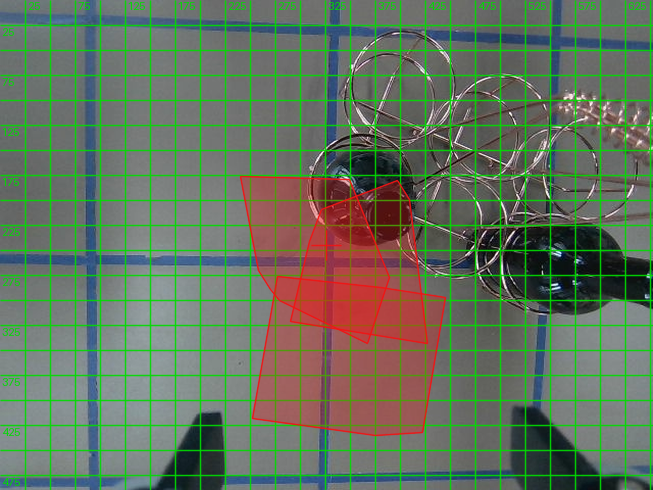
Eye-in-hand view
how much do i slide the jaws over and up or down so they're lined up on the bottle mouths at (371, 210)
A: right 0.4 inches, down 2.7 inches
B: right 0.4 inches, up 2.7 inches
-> B
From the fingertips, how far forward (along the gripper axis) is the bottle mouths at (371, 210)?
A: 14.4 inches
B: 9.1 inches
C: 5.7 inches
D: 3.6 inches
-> D
